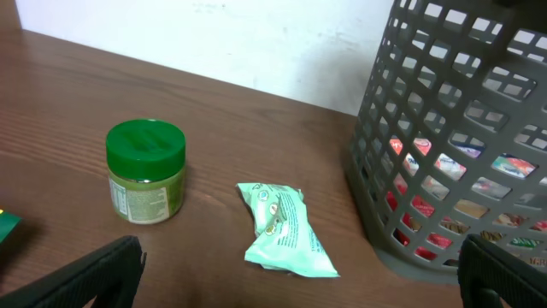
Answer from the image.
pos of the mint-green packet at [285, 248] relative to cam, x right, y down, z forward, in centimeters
(0.9, 8.1, 24.0)
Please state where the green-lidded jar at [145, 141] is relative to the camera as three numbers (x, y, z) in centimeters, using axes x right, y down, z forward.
(-11.4, -1.1, 24.3)
